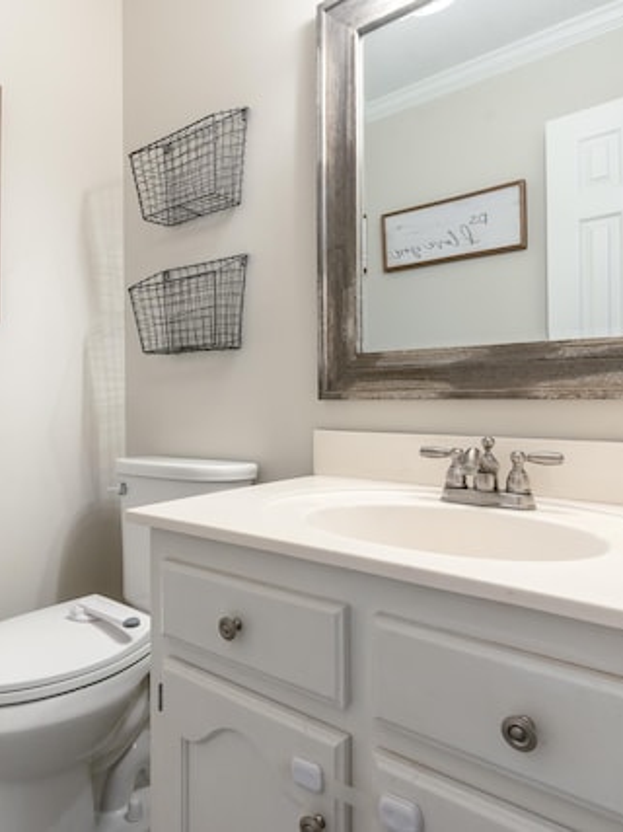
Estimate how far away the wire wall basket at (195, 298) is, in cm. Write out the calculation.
Edges: (128, 296), (245, 296)
True span: about 32.7 cm
Apparent span = 245 - 128 = 117 px
Focal length: about 560 px
Depth = focal length * true span / apparent span = 560 * 32.7 / 117 = 156.5 cm
